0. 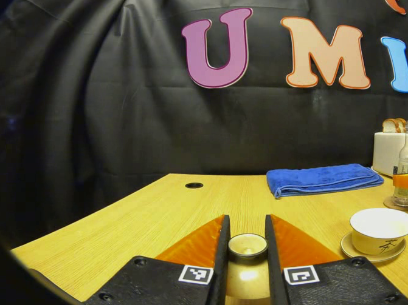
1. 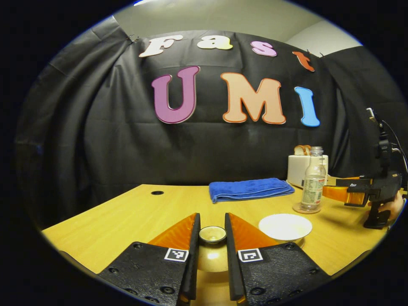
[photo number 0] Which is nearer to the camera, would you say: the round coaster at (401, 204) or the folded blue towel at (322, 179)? The round coaster is closer.
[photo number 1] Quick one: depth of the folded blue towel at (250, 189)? It's 50.8 centimeters away.
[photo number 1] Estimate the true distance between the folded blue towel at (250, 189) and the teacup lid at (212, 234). I get 45.3 centimeters.
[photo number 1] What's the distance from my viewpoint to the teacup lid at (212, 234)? Roughly 10.1 centimeters.
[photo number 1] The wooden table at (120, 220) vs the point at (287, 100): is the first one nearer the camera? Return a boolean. True
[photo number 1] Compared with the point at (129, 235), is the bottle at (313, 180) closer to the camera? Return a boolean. False
